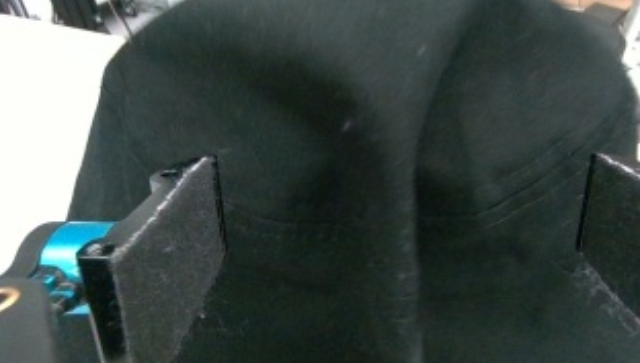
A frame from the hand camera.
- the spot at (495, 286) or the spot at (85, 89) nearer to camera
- The spot at (495, 286)
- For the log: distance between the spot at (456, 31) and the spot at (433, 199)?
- 44 millimetres
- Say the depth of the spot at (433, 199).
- 119 millimetres
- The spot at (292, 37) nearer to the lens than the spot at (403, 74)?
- No
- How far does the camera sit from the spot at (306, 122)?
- 110 millimetres
